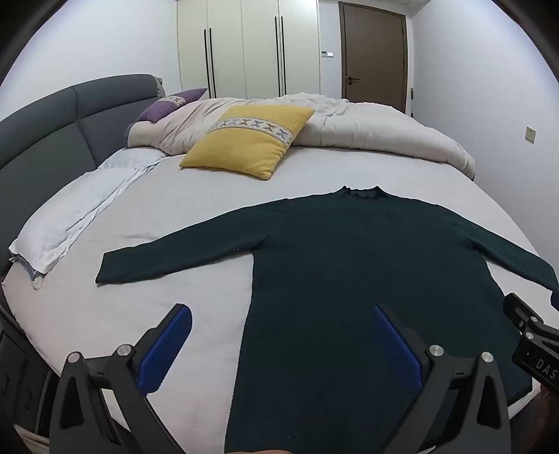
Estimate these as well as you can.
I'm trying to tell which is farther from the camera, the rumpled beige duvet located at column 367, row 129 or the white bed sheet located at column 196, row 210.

The rumpled beige duvet

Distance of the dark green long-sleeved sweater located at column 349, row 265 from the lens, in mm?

335 mm

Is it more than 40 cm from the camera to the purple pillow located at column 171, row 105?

Yep

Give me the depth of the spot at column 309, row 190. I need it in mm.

563 mm

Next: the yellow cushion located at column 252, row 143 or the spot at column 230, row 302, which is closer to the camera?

The spot at column 230, row 302

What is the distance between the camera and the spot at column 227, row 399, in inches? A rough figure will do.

8 in

